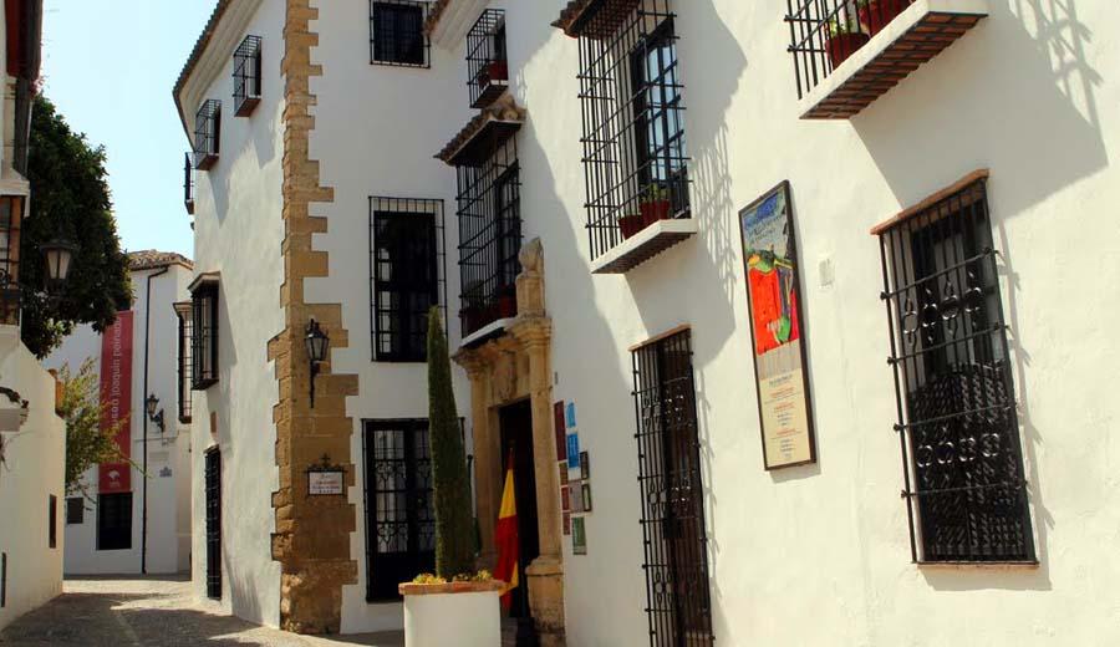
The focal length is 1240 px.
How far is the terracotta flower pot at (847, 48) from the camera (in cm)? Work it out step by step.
Opposite edges: (831, 67), (869, 36)
Physical size ≈ 24.4 cm
Size in the image = √((869 − 831)² + (67 − 36)²) = 49 px
Depth = focal length × physical size / size in the image = 1240 × 24.4 / 49 = 617.5 cm
